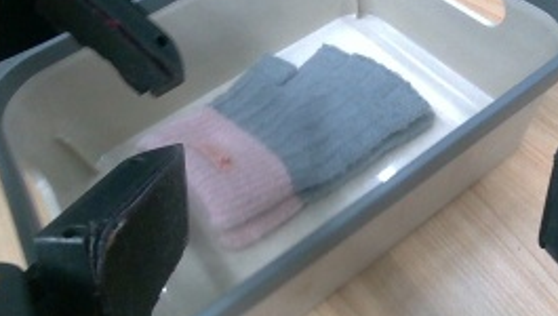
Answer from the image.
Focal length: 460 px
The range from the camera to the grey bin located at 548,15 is 22.1 centimeters.
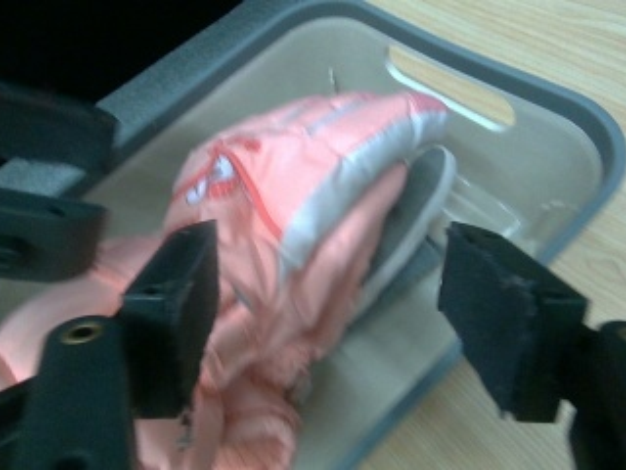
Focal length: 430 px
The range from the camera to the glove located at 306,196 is 15.3 centimeters.
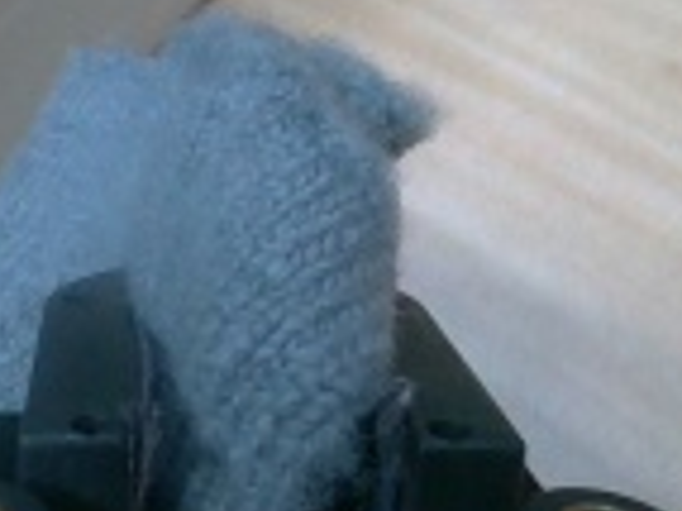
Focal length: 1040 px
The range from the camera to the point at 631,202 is 22.6 centimeters.
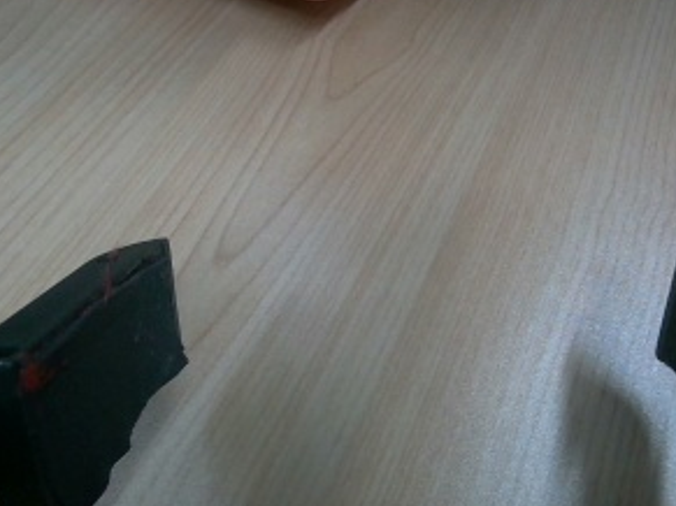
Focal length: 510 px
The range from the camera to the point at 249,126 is 14.9 centimeters.
